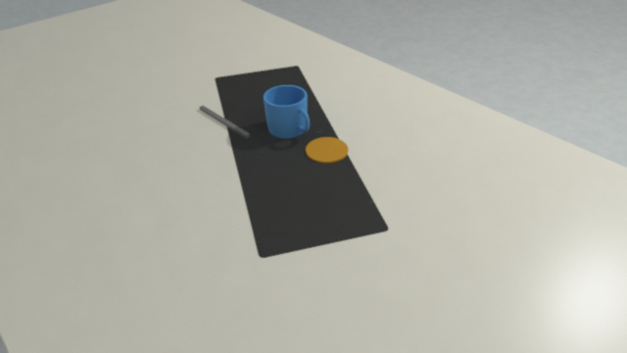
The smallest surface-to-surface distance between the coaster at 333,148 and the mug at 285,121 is 1 in.
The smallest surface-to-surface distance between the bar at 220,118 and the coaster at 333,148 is 5 in.
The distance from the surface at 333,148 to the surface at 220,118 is 11 in.
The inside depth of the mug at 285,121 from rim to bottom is 3 in.
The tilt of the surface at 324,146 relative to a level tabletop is 0 deg.
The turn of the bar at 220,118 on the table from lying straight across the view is 46 deg.
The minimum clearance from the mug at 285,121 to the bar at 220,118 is 2 in.
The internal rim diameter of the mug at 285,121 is 3 in.
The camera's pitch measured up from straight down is 52 deg.
